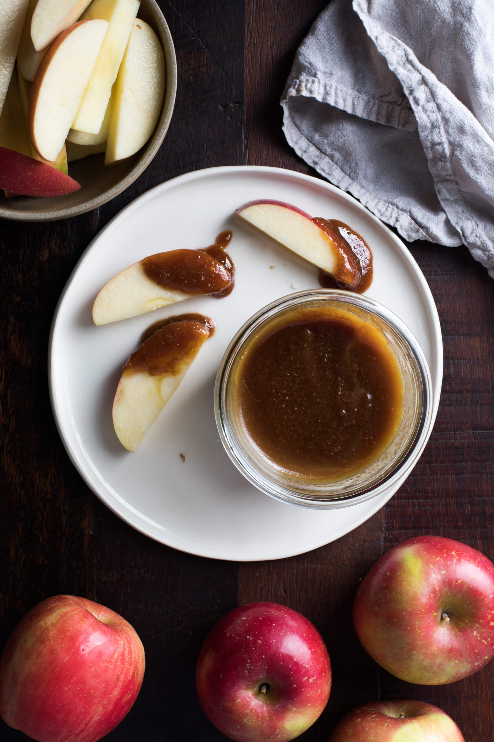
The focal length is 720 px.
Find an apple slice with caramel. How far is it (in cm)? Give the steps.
Position in the image: (165, 282)
Edge pixels: (93, 307), (230, 260)
Size in the image = sqrt((230 - 93)^2 + (307 - 260)^2) = 145 px
True size ≈ 7.9 cm
Depth = focal length * true size / size in the image = 720 * 7.9 / 145 = 39.2 cm
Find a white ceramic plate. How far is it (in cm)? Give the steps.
Position in the image: (188, 416)
Edge pixels: (153, 538), (271, 170)
Size in the image = sqrt((271 - 153)^2 + (538 - 170)^2) = 386 px
True size ≈ 21.7 cm
Depth = focal length * true size / size in the image = 720 * 21.7 / 386 = 40.5 cm
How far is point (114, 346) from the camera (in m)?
0.402
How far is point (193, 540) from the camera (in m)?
0.406
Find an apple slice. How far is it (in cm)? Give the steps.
Position in the image: (137, 94)
Edge pixels: (124, 158), (149, 26)
Size in the image = sqrt((149 - 124)^2 + (158 - 26)^2) = 134 px
True size ≈ 6.9 cm
Depth = focal length * true size / size in the image = 720 * 6.9 / 134 = 37.1 cm
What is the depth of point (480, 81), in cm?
39.9
